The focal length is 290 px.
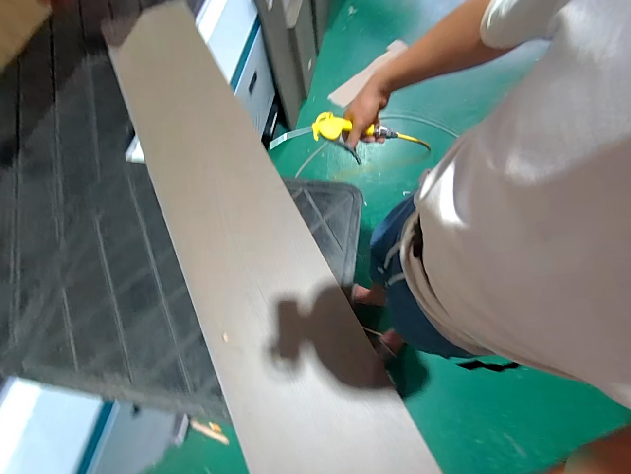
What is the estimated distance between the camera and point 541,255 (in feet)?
0.80

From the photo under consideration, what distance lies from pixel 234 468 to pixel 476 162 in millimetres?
1456

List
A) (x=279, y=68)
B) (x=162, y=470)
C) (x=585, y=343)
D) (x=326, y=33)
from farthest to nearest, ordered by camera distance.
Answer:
(x=326, y=33) > (x=279, y=68) > (x=162, y=470) > (x=585, y=343)

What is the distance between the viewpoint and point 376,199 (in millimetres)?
1649

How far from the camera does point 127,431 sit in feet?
3.29

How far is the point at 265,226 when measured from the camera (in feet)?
2.04

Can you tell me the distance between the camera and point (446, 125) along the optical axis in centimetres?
184.1

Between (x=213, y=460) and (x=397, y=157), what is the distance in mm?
1826

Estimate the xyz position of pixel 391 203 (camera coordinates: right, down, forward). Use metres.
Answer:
(0.442, -0.194, 1.643)

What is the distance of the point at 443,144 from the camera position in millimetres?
1887

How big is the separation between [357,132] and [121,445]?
48.22 inches

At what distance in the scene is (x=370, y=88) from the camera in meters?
0.52

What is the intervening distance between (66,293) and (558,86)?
0.82 meters

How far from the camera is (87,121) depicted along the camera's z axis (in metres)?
0.72

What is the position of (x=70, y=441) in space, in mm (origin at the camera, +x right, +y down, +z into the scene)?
(-521, 437, 629)

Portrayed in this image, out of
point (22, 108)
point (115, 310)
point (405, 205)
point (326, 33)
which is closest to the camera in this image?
point (115, 310)

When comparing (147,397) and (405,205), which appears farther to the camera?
(405,205)

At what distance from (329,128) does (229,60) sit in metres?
1.27

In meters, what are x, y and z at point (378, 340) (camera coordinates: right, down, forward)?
(0.291, 0.475, 1.320)

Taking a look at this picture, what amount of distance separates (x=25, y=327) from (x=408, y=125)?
6.293 feet

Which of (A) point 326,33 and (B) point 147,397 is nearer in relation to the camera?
(B) point 147,397

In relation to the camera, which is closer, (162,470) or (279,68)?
(162,470)

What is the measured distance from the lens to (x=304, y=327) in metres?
0.52
